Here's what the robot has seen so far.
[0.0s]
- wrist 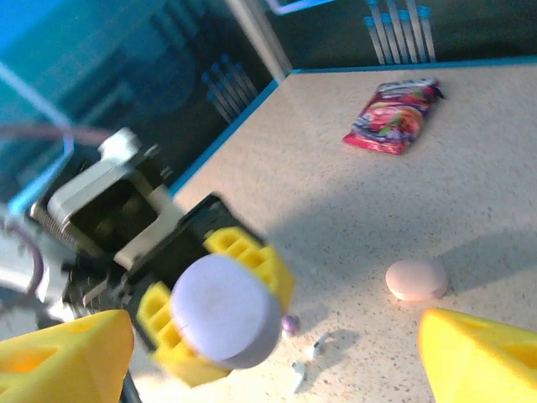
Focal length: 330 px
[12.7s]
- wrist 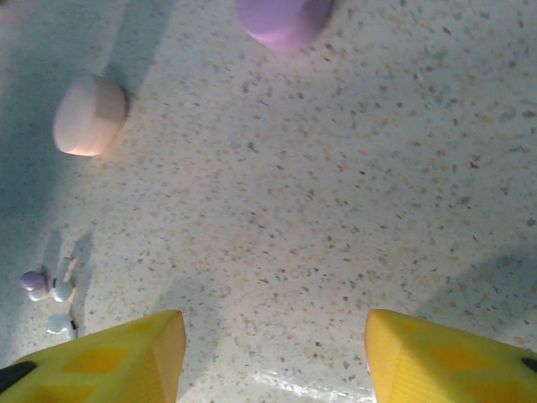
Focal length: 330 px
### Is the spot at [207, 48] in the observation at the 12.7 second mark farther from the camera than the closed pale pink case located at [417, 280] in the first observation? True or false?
false

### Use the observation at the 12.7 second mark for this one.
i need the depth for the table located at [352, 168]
141 mm

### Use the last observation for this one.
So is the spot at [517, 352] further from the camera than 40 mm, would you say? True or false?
true

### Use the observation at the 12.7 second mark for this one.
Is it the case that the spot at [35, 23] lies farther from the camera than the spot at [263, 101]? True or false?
true

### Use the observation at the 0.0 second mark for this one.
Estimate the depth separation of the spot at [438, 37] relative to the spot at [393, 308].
215 mm

